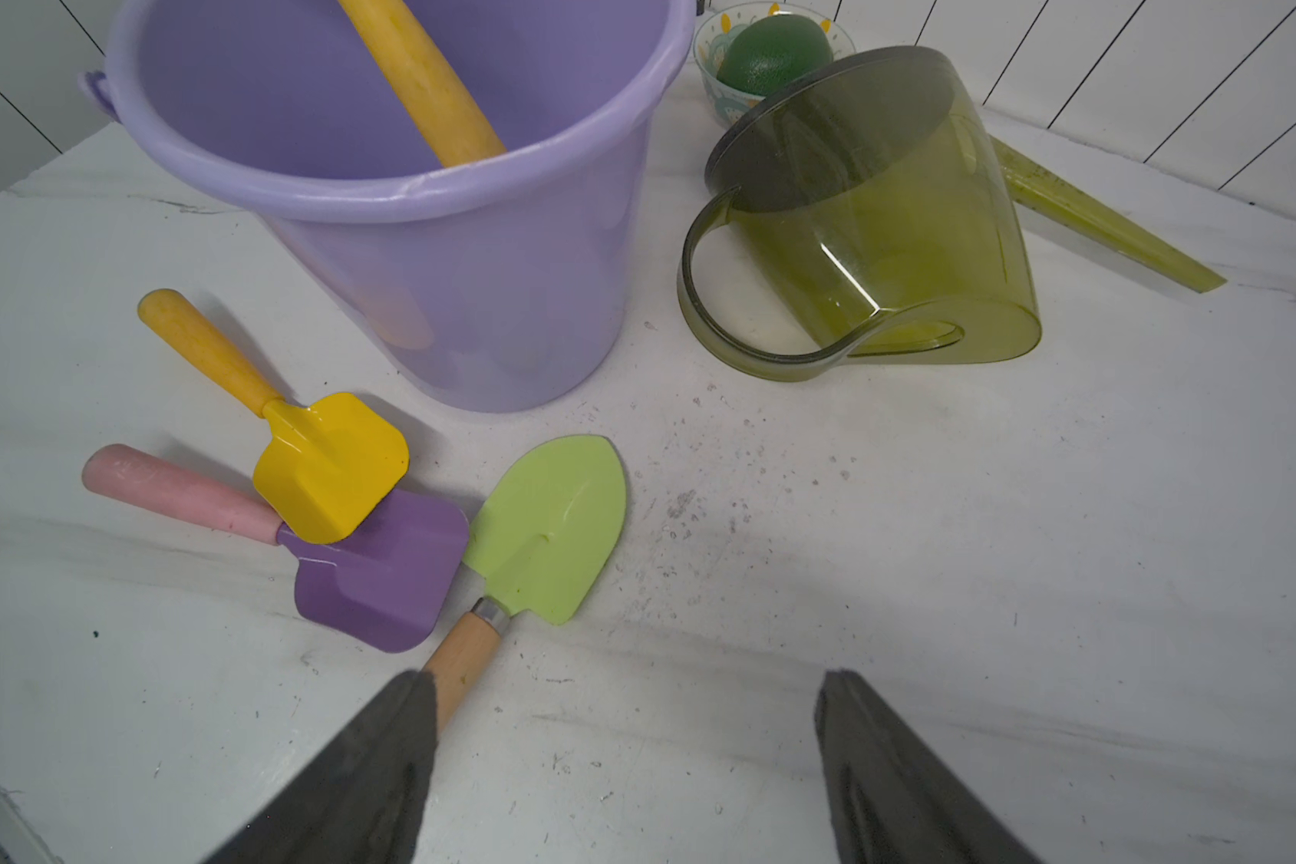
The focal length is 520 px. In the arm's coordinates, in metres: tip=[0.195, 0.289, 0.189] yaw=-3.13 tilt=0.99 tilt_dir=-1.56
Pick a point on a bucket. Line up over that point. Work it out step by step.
Bucket: at (472, 261)
Going straight down, the gripper lands at: (629, 717)
Offset right in the picture ≈ -0.056 m
Offset up in the picture ≈ 0.128 m
Picture right, in the arm's axes = (cos(yaw), sin(yaw)) = (cos(-3.13), sin(-3.13)) = (-1.000, -0.012)
Picture up, in the arm's axes = (-sin(yaw), cos(yaw)) = (0.012, -1.000)
Move = offset right × picture right + offset up × picture up = -0.056 × (-1.000, -0.012) + 0.128 × (0.012, -1.000) = (0.058, -0.127) m
Goal = tip + move = (0.195, 0.289) + (0.058, -0.127) = (0.253, 0.162) m
Distance to move = √(0.058² + (-0.127)²) = 0.140 m
Lined up already (within 0.02 m)? 0.140 ≥ 0.02, so no
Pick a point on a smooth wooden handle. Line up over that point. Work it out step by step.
Smooth wooden handle: at (430, 94)
Going straight down, the gripper lands at: (629, 717)
Offset right in the picture ≈ -0.071 m
Offset up in the picture ≈ 0.176 m
Picture right, in the arm's axes = (cos(yaw), sin(yaw)) = (cos(-3.13), sin(-3.13)) = (-1.000, -0.012)
Picture up, in the arm's axes = (-sin(yaw), cos(yaw)) = (0.012, -1.000)
Move = offset right × picture right + offset up × picture up = -0.071 × (-1.000, -0.012) + 0.176 × (0.012, -1.000) = (0.073, -0.175) m
Goal = tip + move = (0.195, 0.289) + (0.073, -0.175) = (0.268, 0.114) m
Distance to move = √(0.073² + (-0.175)²) = 0.190 m
Lined up already (within 0.02 m)? 0.190 ≥ 0.02, so no
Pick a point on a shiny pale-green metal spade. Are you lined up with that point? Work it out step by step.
Shiny pale-green metal spade: at (549, 523)
Going straight down, the gripper lands at: (629, 717)
Offset right in the picture ≈ -0.045 m
Offset up in the picture ≈ 0.087 m
Picture right, in the arm's axes = (cos(yaw), sin(yaw)) = (cos(-3.13), sin(-3.13)) = (-1.000, -0.012)
Picture up, in the arm's axes = (-sin(yaw), cos(yaw)) = (0.012, -1.000)
Move = offset right × picture right + offset up × picture up = -0.045 × (-1.000, -0.012) + 0.087 × (0.012, -1.000) = (0.046, -0.086) m
Goal = tip + move = (0.195, 0.289) + (0.046, -0.086) = (0.241, 0.203) m
Distance to move = √(0.046² + (-0.086)²) = 0.098 m
Lined up (within 0.02 m)? 0.098 ≥ 0.02, so no
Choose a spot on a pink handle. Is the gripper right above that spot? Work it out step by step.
Pink handle: at (123, 472)
Going straight down, the gripper lands at: (629, 717)
Offset right in the picture ≈ -0.262 m
Offset up in the picture ≈ 0.101 m
Picture right, in the arm's axes = (cos(yaw), sin(yaw)) = (cos(-3.13), sin(-3.13)) = (-1.000, -0.012)
Picture up, in the arm's axes = (-sin(yaw), cos(yaw)) = (0.012, -1.000)
Move = offset right × picture right + offset up × picture up = -0.262 × (-1.000, -0.012) + 0.101 × (0.012, -1.000) = (0.263, -0.098) m
Goal = tip + move = (0.195, 0.289) + (0.263, -0.098) = (0.458, 0.191) m
Distance to move = √(0.263² + (-0.098)²) = 0.281 m
Lined up (within 0.02 m)? 0.281 ≥ 0.02, so no
